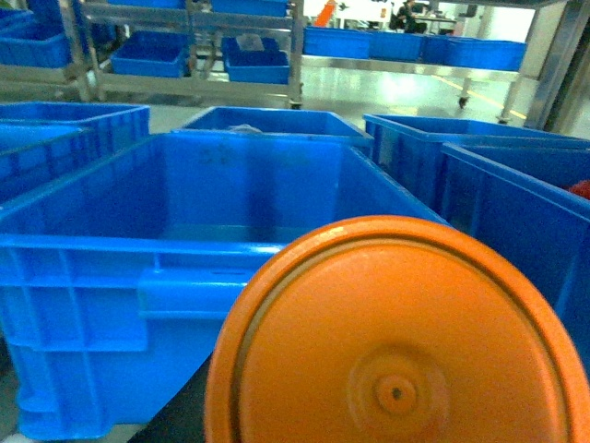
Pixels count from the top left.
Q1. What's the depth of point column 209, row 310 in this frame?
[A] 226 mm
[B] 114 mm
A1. [A] 226 mm

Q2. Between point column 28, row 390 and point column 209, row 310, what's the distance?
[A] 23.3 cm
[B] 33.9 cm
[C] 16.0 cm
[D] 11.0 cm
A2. [C] 16.0 cm

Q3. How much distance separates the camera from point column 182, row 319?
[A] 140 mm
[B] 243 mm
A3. [B] 243 mm

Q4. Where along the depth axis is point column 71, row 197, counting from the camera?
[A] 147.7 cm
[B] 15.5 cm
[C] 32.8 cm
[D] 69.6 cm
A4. [C] 32.8 cm

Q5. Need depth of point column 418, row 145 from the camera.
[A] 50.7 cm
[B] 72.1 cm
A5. [B] 72.1 cm

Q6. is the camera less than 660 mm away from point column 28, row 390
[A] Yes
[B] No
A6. [A] Yes

